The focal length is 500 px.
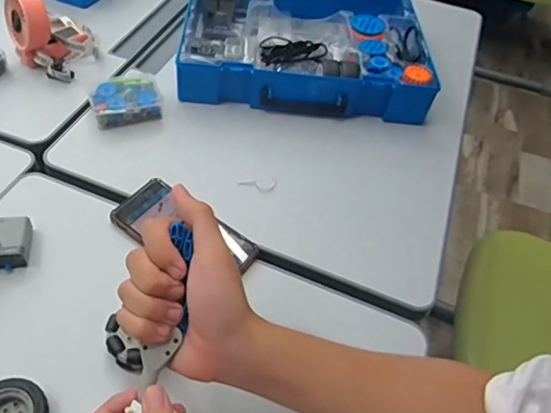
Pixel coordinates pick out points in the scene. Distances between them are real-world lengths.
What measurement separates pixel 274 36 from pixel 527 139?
116.5cm

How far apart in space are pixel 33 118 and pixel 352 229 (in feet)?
1.453

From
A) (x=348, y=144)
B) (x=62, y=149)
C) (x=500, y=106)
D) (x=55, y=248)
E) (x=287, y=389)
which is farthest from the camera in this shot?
(x=500, y=106)

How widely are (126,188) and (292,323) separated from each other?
0.248 meters

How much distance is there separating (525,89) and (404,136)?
1.322 m

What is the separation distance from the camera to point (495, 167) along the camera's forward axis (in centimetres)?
157.2

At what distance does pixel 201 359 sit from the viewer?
362 mm

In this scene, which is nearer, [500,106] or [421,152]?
[421,152]

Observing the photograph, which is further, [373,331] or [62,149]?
[62,149]

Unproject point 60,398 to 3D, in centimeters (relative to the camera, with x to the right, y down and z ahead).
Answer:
(-18.8, 16.9, 42.7)

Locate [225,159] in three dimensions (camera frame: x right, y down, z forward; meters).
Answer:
(-0.065, -0.060, 0.633)

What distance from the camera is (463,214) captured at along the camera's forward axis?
4.781 ft

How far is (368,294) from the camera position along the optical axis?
0.545m

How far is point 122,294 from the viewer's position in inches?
14.25

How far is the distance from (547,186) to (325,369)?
137.5 cm

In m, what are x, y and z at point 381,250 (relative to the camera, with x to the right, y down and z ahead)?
(0.120, 0.049, 0.592)

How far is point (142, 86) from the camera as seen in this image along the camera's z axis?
2.205 ft

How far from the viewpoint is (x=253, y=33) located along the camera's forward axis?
813 mm

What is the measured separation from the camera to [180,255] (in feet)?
1.197

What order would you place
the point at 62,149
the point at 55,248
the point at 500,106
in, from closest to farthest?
the point at 55,248 → the point at 62,149 → the point at 500,106

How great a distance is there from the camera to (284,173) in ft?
2.074

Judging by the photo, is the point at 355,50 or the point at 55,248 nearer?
the point at 55,248

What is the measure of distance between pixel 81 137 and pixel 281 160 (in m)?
0.263
